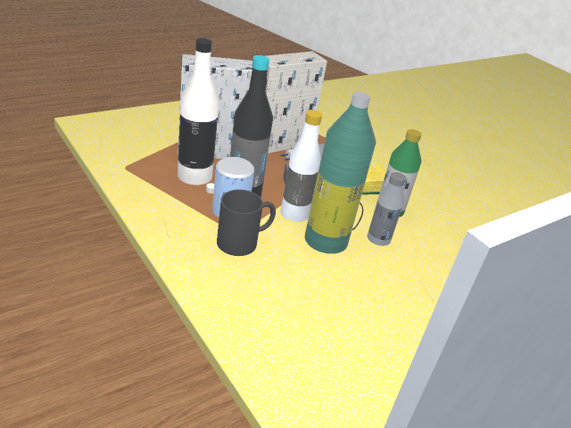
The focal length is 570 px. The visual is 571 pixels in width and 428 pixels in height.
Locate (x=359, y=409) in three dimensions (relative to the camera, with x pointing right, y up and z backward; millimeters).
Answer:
(106, -283, -829)

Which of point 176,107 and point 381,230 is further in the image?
point 176,107

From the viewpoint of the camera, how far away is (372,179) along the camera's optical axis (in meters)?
1.278

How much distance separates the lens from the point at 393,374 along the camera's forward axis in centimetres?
89.2

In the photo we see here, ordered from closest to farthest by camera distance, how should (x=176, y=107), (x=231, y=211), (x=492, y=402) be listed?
(x=492, y=402) < (x=231, y=211) < (x=176, y=107)

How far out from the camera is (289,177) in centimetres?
112.8

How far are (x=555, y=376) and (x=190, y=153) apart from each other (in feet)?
2.548

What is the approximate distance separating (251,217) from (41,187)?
174.8 cm

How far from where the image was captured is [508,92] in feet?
6.409

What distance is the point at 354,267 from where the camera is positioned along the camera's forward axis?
1.084 m

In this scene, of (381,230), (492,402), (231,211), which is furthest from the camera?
(381,230)

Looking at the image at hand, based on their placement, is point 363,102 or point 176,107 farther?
point 176,107

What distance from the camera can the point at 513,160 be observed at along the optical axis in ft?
5.061

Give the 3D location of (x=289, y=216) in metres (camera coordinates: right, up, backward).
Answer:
(0.008, -0.005, -1.169)

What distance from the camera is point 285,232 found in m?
1.141

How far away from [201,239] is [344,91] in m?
0.859

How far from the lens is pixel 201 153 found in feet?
3.883

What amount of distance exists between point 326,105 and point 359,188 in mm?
670

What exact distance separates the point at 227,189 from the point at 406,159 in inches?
14.47

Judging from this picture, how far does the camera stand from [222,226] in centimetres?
103.7

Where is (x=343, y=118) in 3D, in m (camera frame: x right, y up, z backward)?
(0.099, 0.163, -0.976)

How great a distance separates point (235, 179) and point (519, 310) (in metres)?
0.671

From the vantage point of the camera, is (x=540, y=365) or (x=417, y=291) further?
(x=417, y=291)
